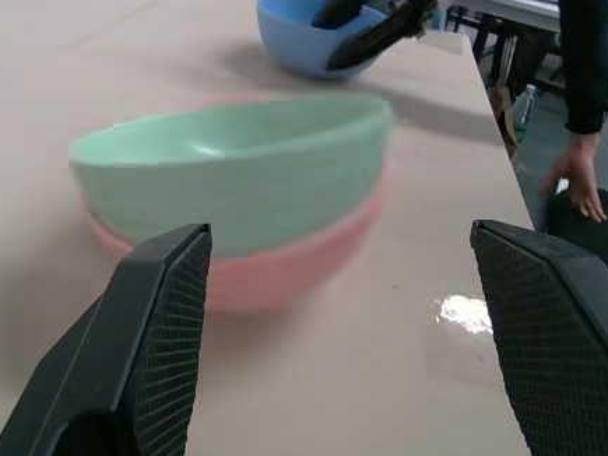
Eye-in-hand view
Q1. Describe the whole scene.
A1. An open black gripper is over a pale, glossy tabletop, with a green bowl stacked in a pink bowl in front of it. Farther back, a blue bowl sits near dark gripper-like fingers. A person's hand and dark sleeve are visible at the right edge, with a cluttered floor area behind.

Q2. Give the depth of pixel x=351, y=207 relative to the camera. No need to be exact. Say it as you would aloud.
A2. twenty-one centimetres

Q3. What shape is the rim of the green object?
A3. Rounded, like an oval from this angle.

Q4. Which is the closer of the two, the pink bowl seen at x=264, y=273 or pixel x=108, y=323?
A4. pixel x=108, y=323

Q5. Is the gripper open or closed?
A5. It is open.

